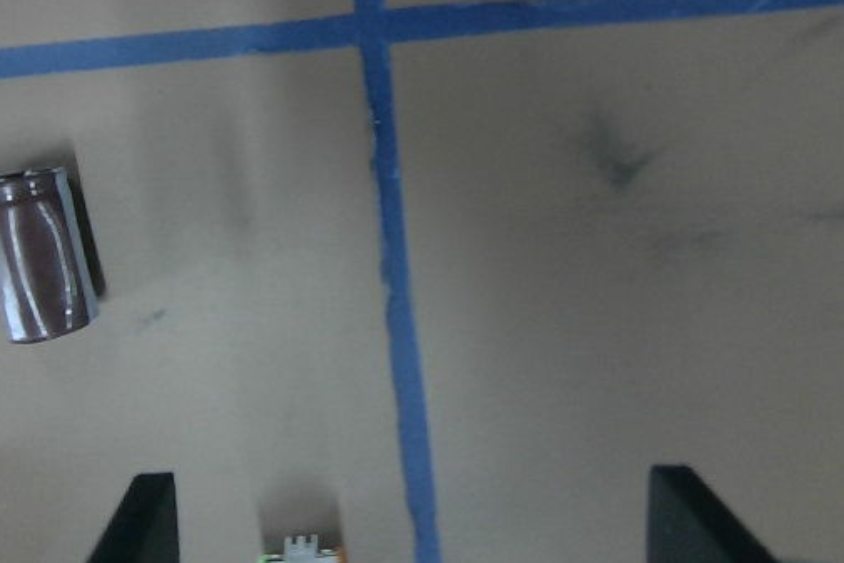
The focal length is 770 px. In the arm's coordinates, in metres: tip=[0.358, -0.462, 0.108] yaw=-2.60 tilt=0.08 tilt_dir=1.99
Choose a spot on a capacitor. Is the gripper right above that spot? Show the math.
Capacitor: at (24, 211)
Spot straight below the gripper: (384, 319)
Offset right in the image ≈ -0.111 m
Offset up in the image ≈ 0.043 m
Image right, in the arm's axes = (cos(yaw), sin(yaw)) = (cos(-2.60), sin(-2.60)) = (-0.857, -0.516)
Image up, in the arm's axes = (-sin(yaw), cos(yaw)) = (0.516, -0.857)
Move = offset right × image right + offset up × image up = -0.111 × (-0.857, -0.516) + 0.043 × (0.516, -0.857) = (0.117, 0.020) m
New position = tip + move = (0.358, -0.462) + (0.117, 0.020) = (0.475, -0.442) m
Length of the move = √(0.117² + 0.020²) = 0.119 m
Lined up (within 0.02 m)? 0.119 ≥ 0.02, so no
